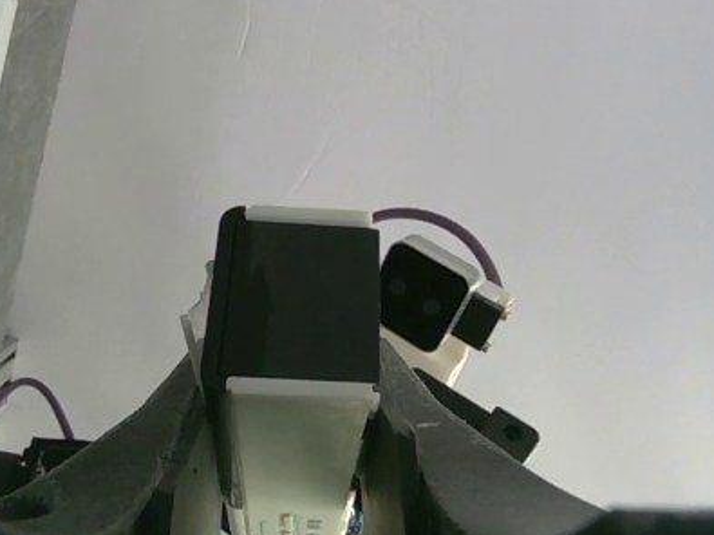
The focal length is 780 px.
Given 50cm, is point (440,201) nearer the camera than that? nope
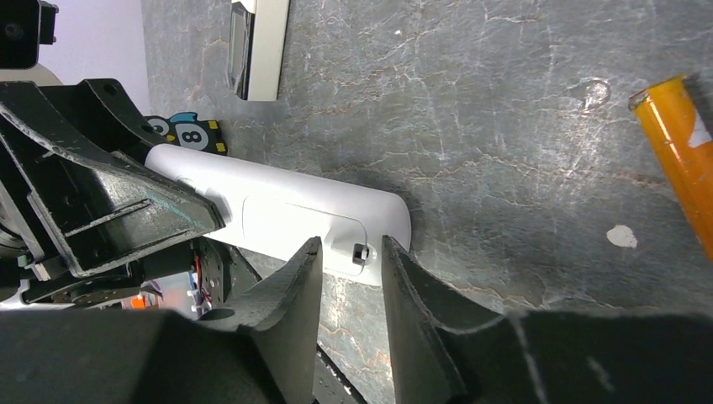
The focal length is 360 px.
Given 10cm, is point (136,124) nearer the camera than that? nope
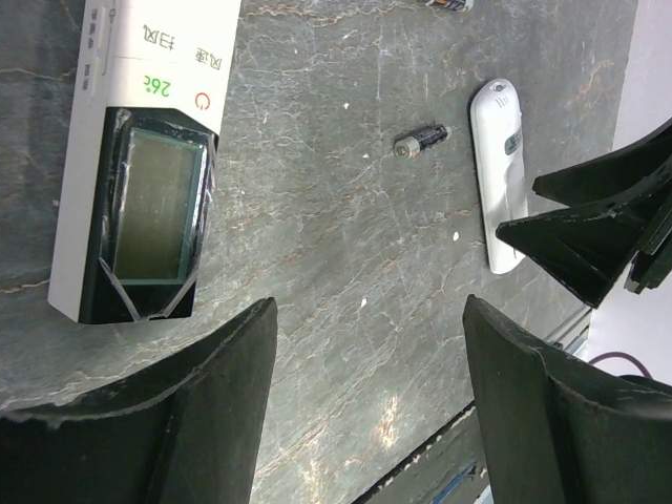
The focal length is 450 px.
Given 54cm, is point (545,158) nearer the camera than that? yep
